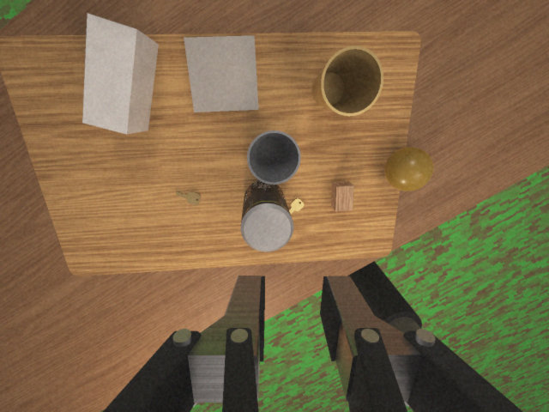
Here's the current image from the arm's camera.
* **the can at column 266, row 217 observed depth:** 315 millimetres
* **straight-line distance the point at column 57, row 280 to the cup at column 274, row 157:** 435 millimetres
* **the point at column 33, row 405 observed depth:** 555 millimetres
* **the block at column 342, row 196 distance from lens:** 414 millimetres
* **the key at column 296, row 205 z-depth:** 440 millimetres
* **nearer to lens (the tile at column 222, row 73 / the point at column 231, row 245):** the tile at column 222, row 73
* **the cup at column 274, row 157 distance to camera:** 409 millimetres
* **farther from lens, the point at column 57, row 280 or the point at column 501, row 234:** the point at column 501, row 234
